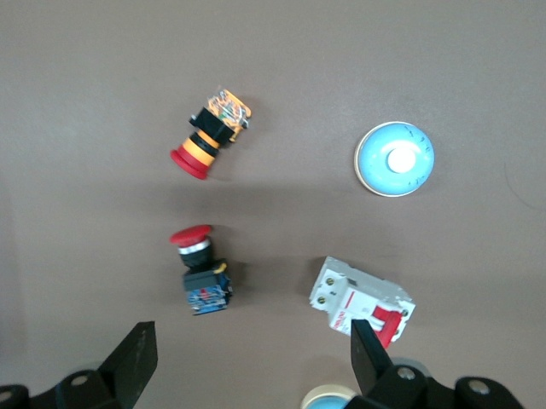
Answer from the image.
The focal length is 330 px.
The red-and-white breaker seen at (362, 302) closer than 10cm to the lens?
A: Yes B: No
B: No
Compute the depth of the spot at pixel (524, 72) in camera coordinates.
A: 17.8cm B: 27.0cm
B: 27.0cm
how much behind the spot at pixel (127, 352) is the spot at pixel (213, 273)
A: 8.1cm B: 17.6cm C: 83.8cm D: 38.4cm
B: 17.6cm
In this picture, how far from the camera is the spot at pixel (421, 360)?
A: 31.4cm B: 48.6cm
A: 31.4cm
Work out how far the spot at pixel (321, 245) is from the camera's viewpoint.
A: 16.9cm B: 31.1cm
B: 31.1cm
Could you estimate how far the spot at pixel (177, 128) is from the camera?
A: 31.0cm B: 7.9cm C: 15.7cm
A: 31.0cm
Is the camera more than 22cm away from the spot at pixel (352, 241)?
A: Yes B: No
A: Yes
